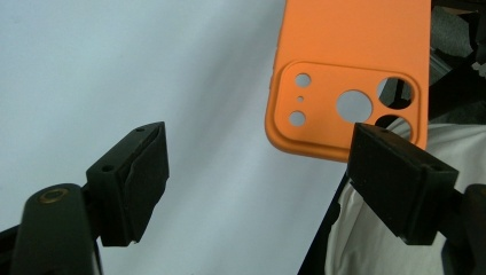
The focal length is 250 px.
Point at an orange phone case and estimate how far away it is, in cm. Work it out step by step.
Location: (354, 42)
Opposite edges: (272, 77), (428, 82)
Apparent span = sqrt((428 - 272)^2 + (82 - 77)^2) = 156 px
Actual span: about 7.3 cm
Distance = focal length * actual span / apparent span = 250 * 7.3 / 156 = 11.7 cm
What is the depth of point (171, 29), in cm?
25.9
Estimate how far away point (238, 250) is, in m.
0.241
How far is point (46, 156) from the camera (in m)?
0.218
